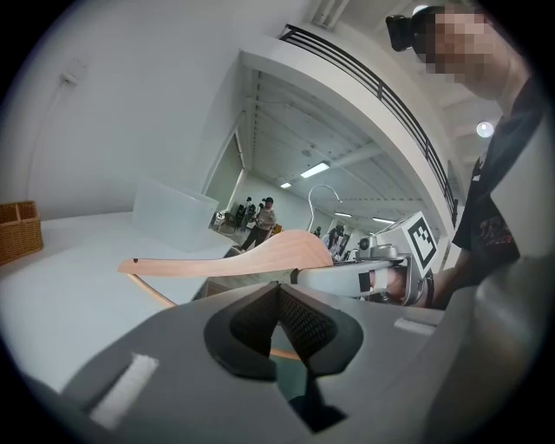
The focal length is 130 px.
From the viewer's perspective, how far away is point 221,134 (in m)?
1.60

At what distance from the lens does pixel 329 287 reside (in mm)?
122

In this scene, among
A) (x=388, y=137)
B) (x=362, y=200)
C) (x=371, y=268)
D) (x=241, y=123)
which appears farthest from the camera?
(x=362, y=200)

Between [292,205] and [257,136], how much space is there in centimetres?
296.2

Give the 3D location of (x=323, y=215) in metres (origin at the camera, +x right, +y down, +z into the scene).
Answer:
(1.940, -0.212, 5.390)

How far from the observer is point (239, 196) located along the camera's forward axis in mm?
5186

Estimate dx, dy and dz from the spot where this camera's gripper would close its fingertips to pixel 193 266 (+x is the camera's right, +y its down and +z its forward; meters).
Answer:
(-0.100, -0.002, 0.016)

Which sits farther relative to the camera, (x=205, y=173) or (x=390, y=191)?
(x=390, y=191)

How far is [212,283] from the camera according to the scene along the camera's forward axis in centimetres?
174.5

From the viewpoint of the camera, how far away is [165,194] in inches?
16.72

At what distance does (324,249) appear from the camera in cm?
15.5

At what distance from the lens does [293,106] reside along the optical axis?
1609mm

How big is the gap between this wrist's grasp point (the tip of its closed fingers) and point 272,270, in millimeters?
31

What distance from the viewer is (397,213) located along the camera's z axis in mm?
3352

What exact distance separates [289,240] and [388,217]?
567.0 centimetres

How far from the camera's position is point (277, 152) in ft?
11.09

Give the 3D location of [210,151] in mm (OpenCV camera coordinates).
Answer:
(-903, -934, 1533)

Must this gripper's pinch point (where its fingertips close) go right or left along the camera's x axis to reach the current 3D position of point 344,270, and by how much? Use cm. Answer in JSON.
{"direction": "right", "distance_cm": 6.1}

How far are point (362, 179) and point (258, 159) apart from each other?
3.48m

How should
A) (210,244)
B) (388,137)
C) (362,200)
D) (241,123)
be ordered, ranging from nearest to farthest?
(210,244) → (388,137) → (241,123) → (362,200)

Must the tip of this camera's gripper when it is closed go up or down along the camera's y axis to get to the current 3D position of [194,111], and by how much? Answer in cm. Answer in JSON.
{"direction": "up", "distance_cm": 97.8}

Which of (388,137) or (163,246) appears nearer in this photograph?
(163,246)

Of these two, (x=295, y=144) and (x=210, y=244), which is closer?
(x=210, y=244)

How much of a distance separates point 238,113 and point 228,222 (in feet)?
12.99

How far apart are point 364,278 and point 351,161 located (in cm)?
257.5

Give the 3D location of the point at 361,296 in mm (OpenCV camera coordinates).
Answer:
(89, 81, 114)

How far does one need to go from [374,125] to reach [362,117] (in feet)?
0.55
